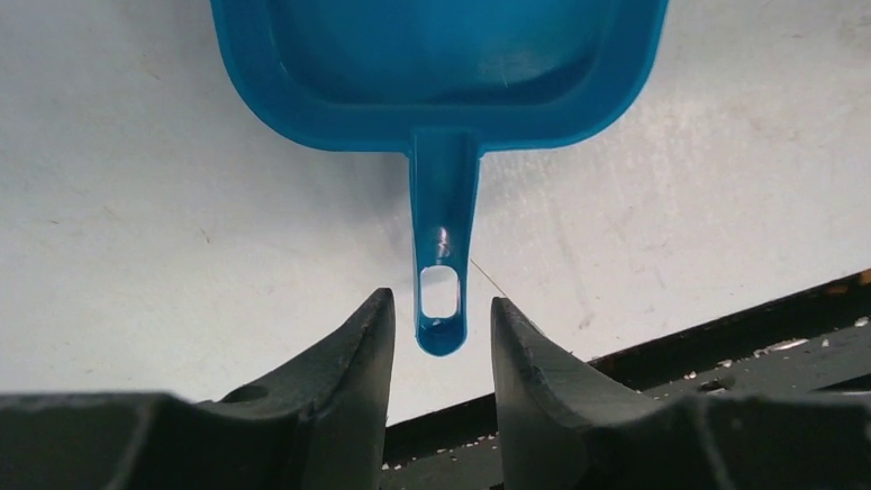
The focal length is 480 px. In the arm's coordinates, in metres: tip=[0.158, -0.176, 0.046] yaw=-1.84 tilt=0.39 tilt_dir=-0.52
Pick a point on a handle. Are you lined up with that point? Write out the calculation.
Handle: pixel (445, 151)
Spot straight below the gripper: (432, 248)
Offset right in the image ~ 0.003 m
Offset up in the image ~ 0.045 m
Image right, in the arm's axes = (cos(yaw), sin(yaw)) = (cos(-1.84), sin(-1.84)) = (-0.266, -0.964)
Image up, in the arm's axes = (-sin(yaw), cos(yaw)) = (0.964, -0.266)
Move = offset right * image right + offset up * image up = 0.003 * (-0.266, -0.964) + 0.045 * (0.964, -0.266) = (0.043, -0.015) m
Goal = tip + move = (0.158, -0.176) + (0.043, -0.015) = (0.201, -0.191) m
Distance to move = sqrt(0.043**2 + (-0.015)**2) = 0.046 m
Lined up (within 0.02 m)? 0.046 >= 0.02, so no
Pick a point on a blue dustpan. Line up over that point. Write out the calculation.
Blue dustpan: pixel (442, 70)
Spot straight below the gripper: (432, 248)
Offset right in the image ~ 0.004 m
Offset up in the image ~ 0.064 m
Image right, in the arm's axes = (cos(yaw), sin(yaw)) = (cos(-1.84), sin(-1.84)) = (-0.266, -0.964)
Image up, in the arm's axes = (-sin(yaw), cos(yaw)) = (0.964, -0.266)
Move = offset right * image right + offset up * image up = 0.004 * (-0.266, -0.964) + 0.064 * (0.964, -0.266) = (0.061, -0.021) m
Goal = tip + move = (0.158, -0.176) + (0.061, -0.021) = (0.219, -0.197) m
Distance to move = sqrt(0.061**2 + (-0.021)**2) = 0.065 m
Lined up already (within 0.02 m)? 0.065 >= 0.02, so no
